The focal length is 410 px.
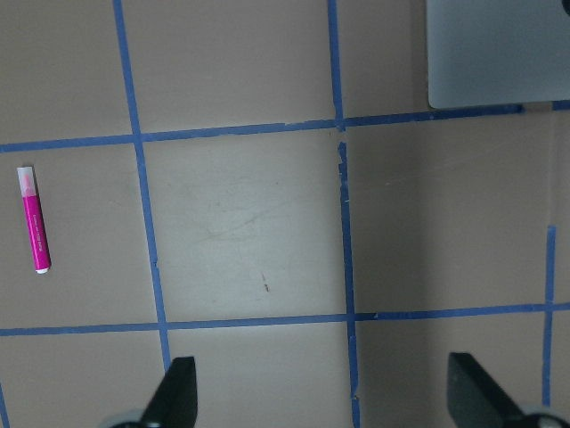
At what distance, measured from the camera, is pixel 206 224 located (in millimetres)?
507

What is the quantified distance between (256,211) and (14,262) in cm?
32.0

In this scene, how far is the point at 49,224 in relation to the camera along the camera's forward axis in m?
0.517

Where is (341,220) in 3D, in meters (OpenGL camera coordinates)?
(0.065, -0.006, -0.498)

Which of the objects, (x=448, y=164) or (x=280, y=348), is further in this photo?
(x=280, y=348)

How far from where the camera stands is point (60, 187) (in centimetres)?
50.7

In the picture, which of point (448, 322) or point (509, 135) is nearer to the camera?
point (509, 135)

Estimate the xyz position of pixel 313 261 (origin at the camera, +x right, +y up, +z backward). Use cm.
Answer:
(3.2, -5.7, -50.9)

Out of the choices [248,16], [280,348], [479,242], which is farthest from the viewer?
[280,348]

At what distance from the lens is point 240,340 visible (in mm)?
533

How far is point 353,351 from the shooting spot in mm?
529

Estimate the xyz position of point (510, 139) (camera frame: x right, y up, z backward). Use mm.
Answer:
(255, 87, -472)

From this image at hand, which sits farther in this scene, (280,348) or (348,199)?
(280,348)

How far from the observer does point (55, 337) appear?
545 millimetres

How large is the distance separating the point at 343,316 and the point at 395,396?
13.0 cm

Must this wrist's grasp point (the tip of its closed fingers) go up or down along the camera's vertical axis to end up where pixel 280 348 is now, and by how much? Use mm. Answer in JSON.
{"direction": "down", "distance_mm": 113}

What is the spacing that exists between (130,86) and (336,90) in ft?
0.783

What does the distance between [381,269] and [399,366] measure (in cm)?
13.1

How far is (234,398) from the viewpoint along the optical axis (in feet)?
1.800

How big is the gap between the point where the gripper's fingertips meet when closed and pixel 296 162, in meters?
0.349

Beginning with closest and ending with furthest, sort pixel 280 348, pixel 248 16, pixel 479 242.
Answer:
pixel 248 16
pixel 479 242
pixel 280 348

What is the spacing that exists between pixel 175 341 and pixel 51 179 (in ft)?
0.835

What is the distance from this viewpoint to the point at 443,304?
1.678ft

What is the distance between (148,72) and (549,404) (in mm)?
646

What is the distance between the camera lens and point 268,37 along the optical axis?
464mm

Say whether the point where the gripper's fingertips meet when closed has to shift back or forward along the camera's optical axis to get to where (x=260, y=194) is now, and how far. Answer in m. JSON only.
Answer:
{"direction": "forward", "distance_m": 0.337}

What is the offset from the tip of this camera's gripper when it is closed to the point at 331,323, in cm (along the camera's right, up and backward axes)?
(4.4, -7.9, -36.3)
